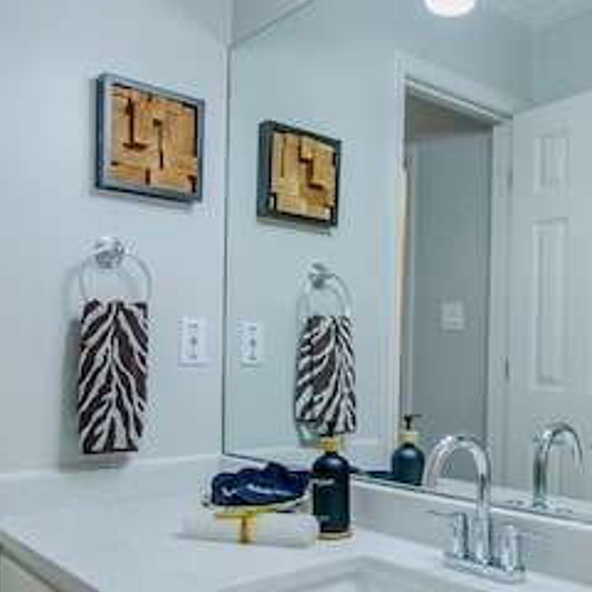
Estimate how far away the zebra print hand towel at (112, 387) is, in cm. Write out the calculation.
Edge pixels: (112, 300), (112, 454)
True size ≈ 34.0 cm
Size in the image = 454 − 300 = 154 px
Focal length ≈ 730 px
Distance from the camera = focal length × true size ÷ size in the image = 730 × 34.0 ÷ 154 = 161.2 cm
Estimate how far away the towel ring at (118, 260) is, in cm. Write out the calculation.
Edge pixels: (75, 276), (151, 276)
True size ≈ 17.4 cm
Size in the image = 151 − 75 = 76 px
Distance from the camera = focal length × true size ÷ size in the image = 730 × 17.4 ÷ 76 = 167.1 cm
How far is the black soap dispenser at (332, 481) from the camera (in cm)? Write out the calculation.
Edge pixels: (330, 436), (330, 539)
True size ≈ 20.3 cm
Size in the image = 539 − 436 = 103 px
Distance from the camera = focal length × true size ÷ size in the image = 730 × 20.3 ÷ 103 = 143.9 cm
